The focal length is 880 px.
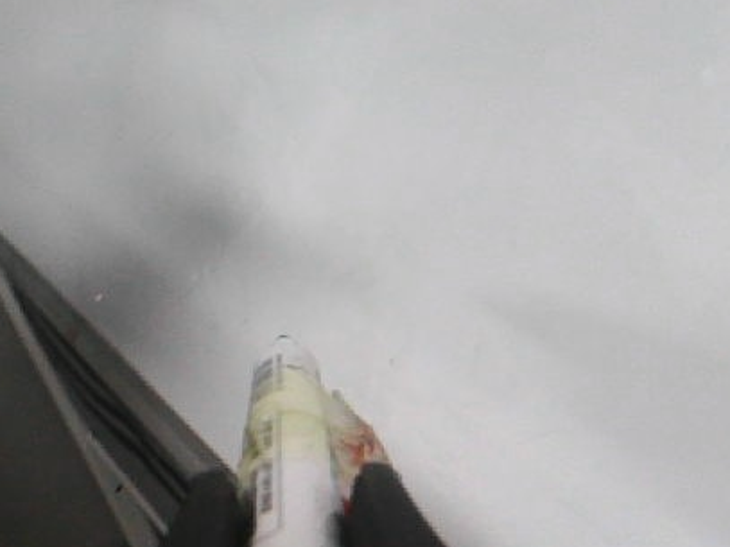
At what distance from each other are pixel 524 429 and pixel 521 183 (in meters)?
0.077

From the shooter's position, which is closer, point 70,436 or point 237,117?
point 237,117

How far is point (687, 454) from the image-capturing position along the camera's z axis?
242 millimetres

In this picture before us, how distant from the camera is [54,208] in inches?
21.23

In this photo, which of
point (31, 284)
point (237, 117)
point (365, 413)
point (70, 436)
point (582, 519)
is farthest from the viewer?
point (70, 436)

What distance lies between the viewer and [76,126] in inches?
20.18

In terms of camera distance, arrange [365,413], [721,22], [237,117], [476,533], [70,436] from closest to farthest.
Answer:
[721,22] < [476,533] < [365,413] < [237,117] < [70,436]

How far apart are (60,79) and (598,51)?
0.372 metres

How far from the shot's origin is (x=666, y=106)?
245mm

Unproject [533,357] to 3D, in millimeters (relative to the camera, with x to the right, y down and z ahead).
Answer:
(52, 26, 277)

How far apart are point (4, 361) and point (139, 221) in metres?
0.675

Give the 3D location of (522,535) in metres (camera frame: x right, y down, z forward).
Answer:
(0.050, 0.083, 0.282)

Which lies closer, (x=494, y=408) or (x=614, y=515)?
(x=614, y=515)

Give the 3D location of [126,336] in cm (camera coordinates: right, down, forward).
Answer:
(-13.2, 3.5, 47.5)

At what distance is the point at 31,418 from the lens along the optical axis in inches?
43.34

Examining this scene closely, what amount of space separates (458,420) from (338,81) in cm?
13.7

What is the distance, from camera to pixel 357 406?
0.336 meters

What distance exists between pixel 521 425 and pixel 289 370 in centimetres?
14.8

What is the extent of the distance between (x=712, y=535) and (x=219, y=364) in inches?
9.20

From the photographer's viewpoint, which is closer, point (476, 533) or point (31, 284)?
point (476, 533)

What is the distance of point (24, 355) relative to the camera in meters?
1.049

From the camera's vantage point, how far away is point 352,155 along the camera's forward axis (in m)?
0.335

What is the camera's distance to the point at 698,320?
23.9cm
